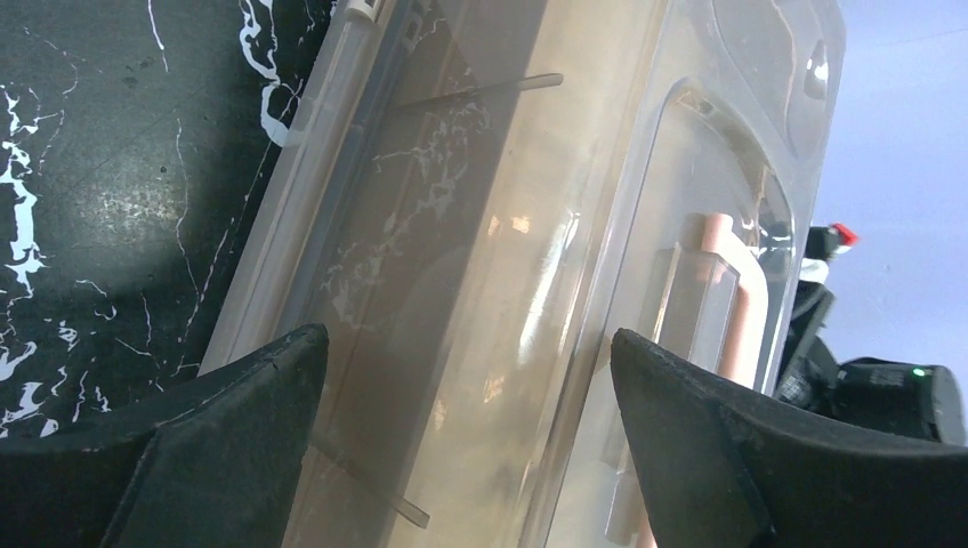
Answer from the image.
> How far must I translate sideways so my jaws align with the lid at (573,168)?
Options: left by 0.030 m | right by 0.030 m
right by 0.030 m
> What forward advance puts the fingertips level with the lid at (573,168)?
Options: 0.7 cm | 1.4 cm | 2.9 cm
2.9 cm
